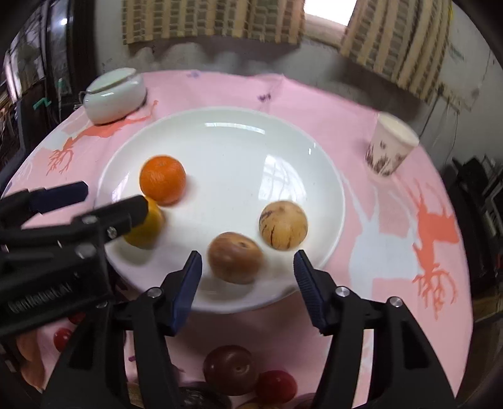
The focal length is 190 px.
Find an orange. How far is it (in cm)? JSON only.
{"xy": [163, 178], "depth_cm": 15.9}
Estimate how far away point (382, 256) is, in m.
0.169
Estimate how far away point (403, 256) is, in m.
0.166
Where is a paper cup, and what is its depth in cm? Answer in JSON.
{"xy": [393, 139], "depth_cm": 18.5}
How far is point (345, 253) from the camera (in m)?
0.172
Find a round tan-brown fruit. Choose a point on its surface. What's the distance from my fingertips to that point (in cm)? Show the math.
Where the fingertips would meet: at (250, 258), depth ≈ 12.9 cm
Round tan-brown fruit: at (283, 222), depth ≈ 14.7 cm
Forward = object depth − fingertip depth = 14.7 − 12.9 = 1.8 cm
Right of the fingertips ≈ 2.6 cm
Down from the fingertips ≈ -2.4 cm
Total distance = √(forward² + right² + down²) = √(1.8² + 2.6² + (-2.4)²) = 4.0 cm
